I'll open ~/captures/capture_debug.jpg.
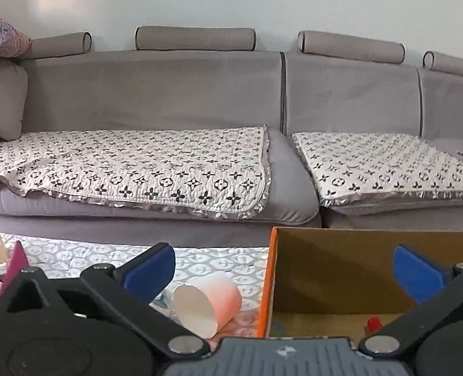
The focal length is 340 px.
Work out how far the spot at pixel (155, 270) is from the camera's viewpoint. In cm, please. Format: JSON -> {"answer_cm": 12.1}
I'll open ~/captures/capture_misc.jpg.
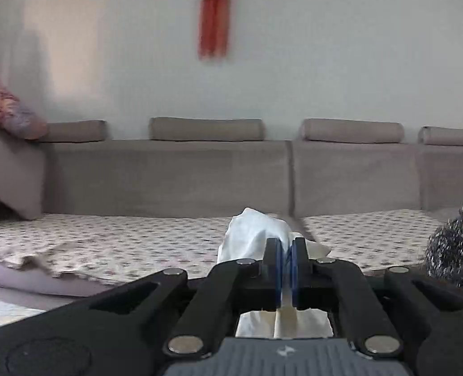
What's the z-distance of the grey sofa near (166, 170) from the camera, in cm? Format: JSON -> {"answer_cm": 135.5}
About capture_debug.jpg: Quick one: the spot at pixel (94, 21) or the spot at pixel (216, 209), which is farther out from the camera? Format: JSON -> {"answer": "spot at pixel (94, 21)"}
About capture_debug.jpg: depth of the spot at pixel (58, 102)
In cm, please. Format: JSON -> {"answer_cm": 117.1}
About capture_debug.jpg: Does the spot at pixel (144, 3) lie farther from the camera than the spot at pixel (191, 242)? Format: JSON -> {"answer": true}
